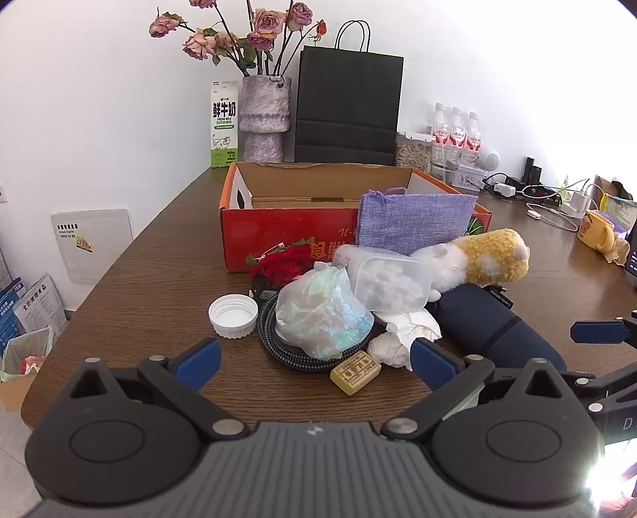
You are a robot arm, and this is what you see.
Q1. Give me the range from the camera to point <125, 229>. Tell me briefly.
A1. Estimated at 898 mm.

Q2. Report the depth value at point <450, 44>. Tell me briefly.
A2. Looks like 640 mm.

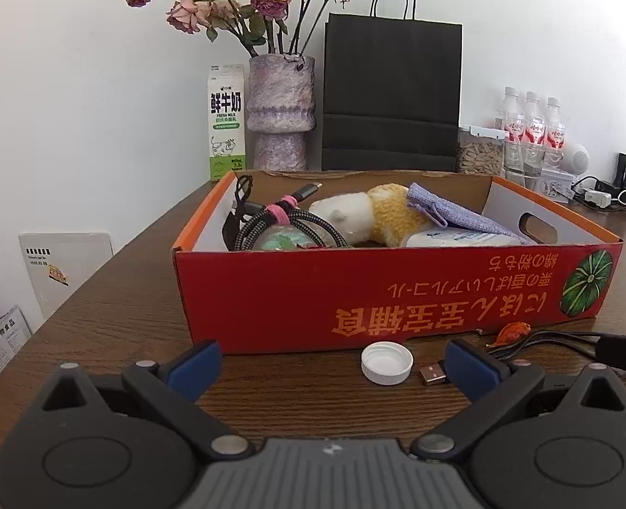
Q3. Give me the range from the camera to point <97, 21>. Tell me briefly.
A3. Estimated at 616 mm.

Q4. Report the depth value at point <356, 142>. Tell me briefly.
A4. Looks like 618 mm.

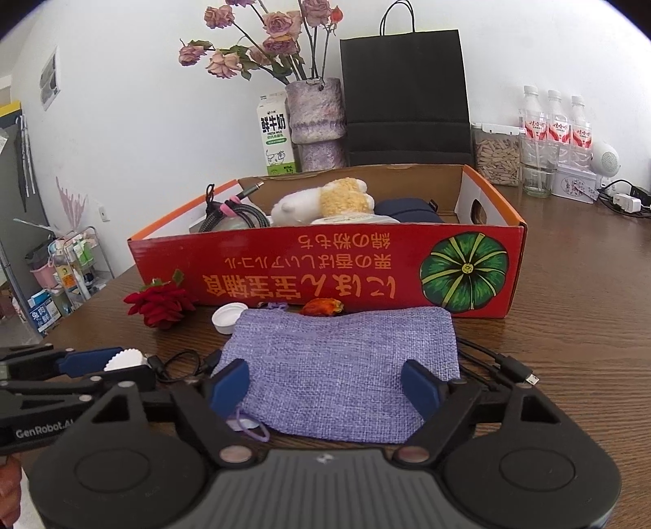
Q5. Give me the range from the camera to point <409, 339>. Tell me briefly.
A5. Estimated at 172 mm.

Q6. Report the depth value at point <169, 266>. Tell me briefly.
A6. Looks like 240 mm.

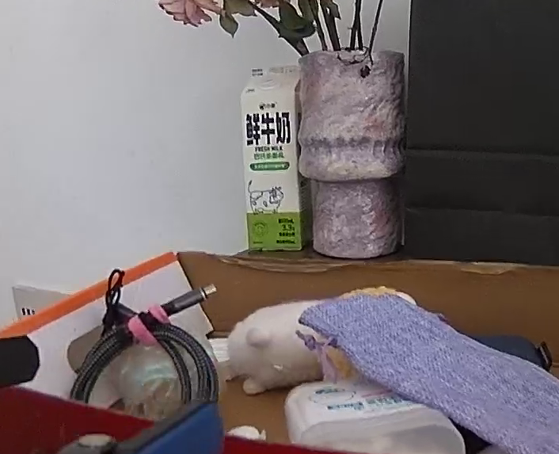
Q7. Give me the range from the camera to point <367, 414>. Tell me briefly.
A7. Estimated at 224 mm.

Q8. Report the depth value at point <473, 430>. Tell me briefly.
A8. Looks like 210 mm.

